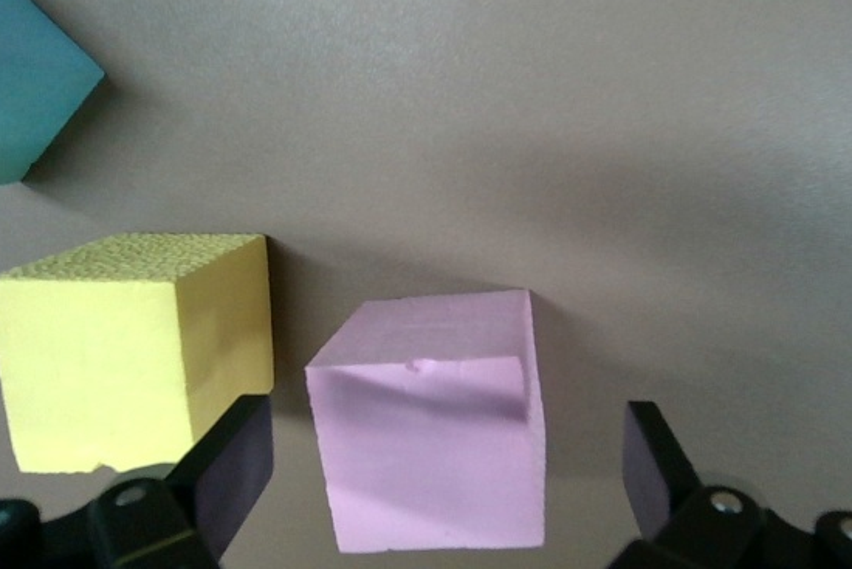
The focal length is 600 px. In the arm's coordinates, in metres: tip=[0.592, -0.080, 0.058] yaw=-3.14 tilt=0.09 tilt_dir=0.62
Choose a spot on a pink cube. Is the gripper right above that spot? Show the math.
Pink cube: pixel (426, 437)
Going straight down, the gripper lands at: (451, 422)
Error right in the image: about -0.007 m
Error up in the image: about -0.005 m
Image right, in the arm's axes = (cos(yaw), sin(yaw)) = (cos(-3.14), sin(-3.14)) = (-1.000, -0.002)
Image up, in the arm's axes = (-sin(yaw), cos(yaw)) = (0.002, -1.000)
Move = error right * image right + error up * image up = -0.007 * (-1.000, -0.002) + (-0.005) * (0.002, -1.000) = (0.007, 0.005) m
New position = tip + move = (0.592, -0.080) + (0.007, 0.005) = (0.599, -0.075) m
Length of the move = sqrt(0.007^2 + 0.005^2) = 0.009 m
Lined up (within 0.02 m)? 0.009 < 0.02, so yes
